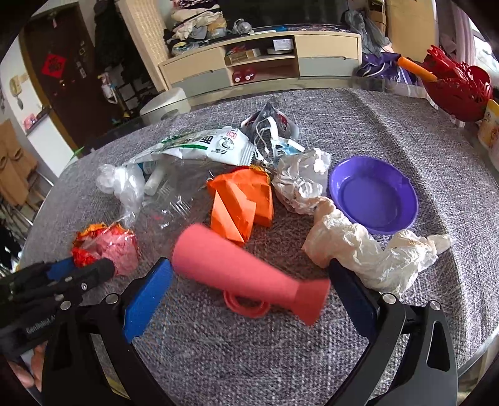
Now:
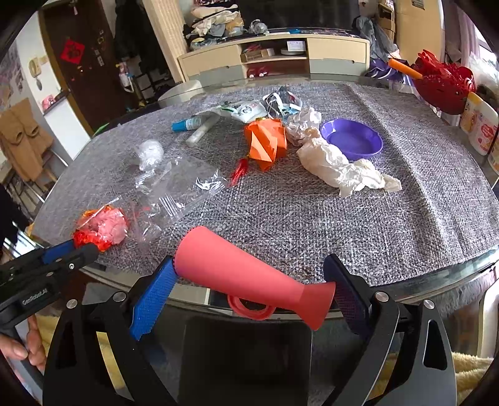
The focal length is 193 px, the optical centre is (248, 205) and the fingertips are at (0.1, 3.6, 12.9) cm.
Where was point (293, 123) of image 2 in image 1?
[288, 173]
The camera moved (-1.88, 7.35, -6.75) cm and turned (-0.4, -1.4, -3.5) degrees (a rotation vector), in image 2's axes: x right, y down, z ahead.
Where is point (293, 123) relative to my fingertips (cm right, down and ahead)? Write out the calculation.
In image 1: (288, 173)
Lens distortion: too large to triangulate
Estimated depth ≈ 20.4 cm
Right of the camera ≈ 5.2 cm
Down from the camera ≈ -9.5 cm
From the fingertips = (right, down, depth) − fingertips = (5.2, -9.5, 20.4) − (0.1, 3.6, 12.9) = (5.1, -13.1, 7.5) cm
Would the fingertips close on that exact spot? no
